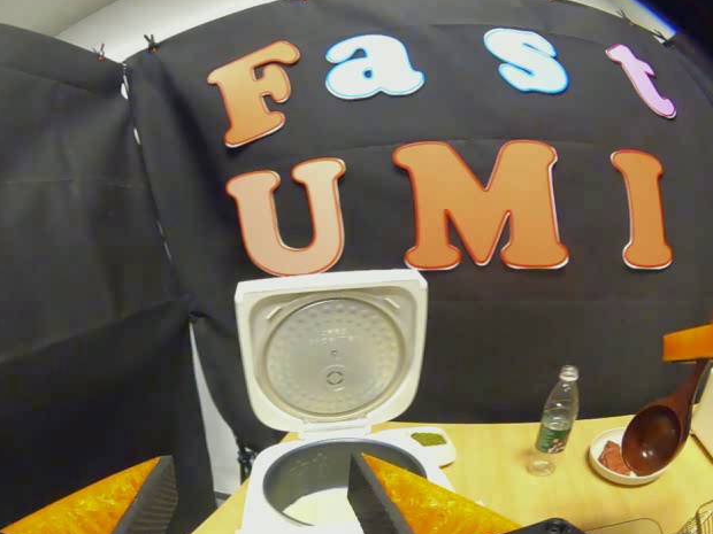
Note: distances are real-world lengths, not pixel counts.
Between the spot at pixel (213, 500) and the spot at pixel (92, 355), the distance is 971 mm.
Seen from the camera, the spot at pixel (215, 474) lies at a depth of 1160 mm.
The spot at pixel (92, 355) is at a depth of 613 mm.
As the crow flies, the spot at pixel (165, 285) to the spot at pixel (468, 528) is 1066 mm.
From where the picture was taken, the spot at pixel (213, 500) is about 1093 mm away.
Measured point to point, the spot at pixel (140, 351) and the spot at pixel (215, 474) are 795 mm apart.
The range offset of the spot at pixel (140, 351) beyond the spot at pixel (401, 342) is 311 mm.
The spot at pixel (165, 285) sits 963 mm from the camera.
